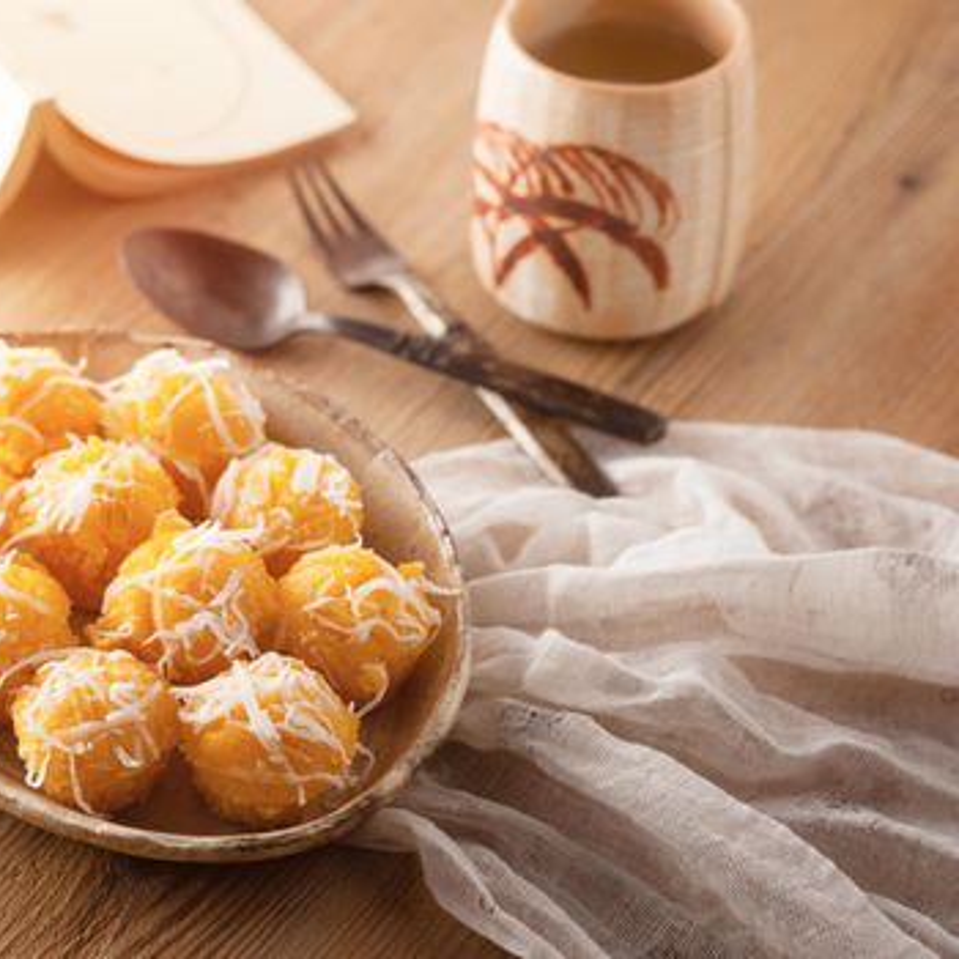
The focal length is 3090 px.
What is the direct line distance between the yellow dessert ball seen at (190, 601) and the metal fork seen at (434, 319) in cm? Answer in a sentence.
They're about 19 cm apart.
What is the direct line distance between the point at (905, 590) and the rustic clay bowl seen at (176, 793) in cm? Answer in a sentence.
They're about 19 cm apart.
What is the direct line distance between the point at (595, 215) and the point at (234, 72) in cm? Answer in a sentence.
They're about 16 cm apart.
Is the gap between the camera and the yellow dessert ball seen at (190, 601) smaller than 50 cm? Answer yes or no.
No.
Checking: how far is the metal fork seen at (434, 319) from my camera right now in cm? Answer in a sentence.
That's 89 cm.
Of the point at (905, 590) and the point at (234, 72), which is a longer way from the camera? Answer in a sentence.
The farther one is the point at (234, 72).
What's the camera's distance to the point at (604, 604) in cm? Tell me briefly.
Roughly 78 cm.
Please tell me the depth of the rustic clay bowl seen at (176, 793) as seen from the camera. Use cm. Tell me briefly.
Around 72 cm.
